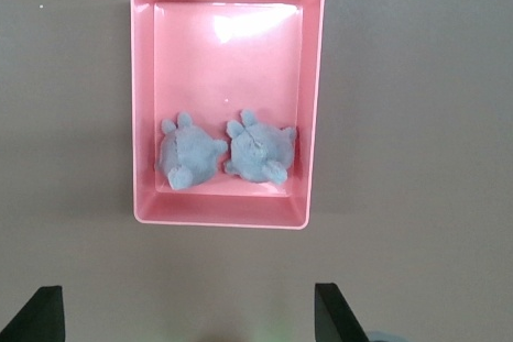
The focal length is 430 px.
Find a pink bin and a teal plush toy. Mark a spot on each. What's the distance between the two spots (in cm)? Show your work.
Pink bin: at (220, 50), depth ≈ 63.7 cm
Teal plush toy: at (188, 156), depth ≈ 60.6 cm
Offset across the image ≈ 16.4 cm
Depth offset = 63.7 − 60.6 = 3.1 cm
Distance = √(offset across the image² + depth offset²) = √(16.4² + 3.1²) = 16.7 cm
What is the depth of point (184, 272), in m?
0.716
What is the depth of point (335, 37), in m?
0.623
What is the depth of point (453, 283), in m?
0.695
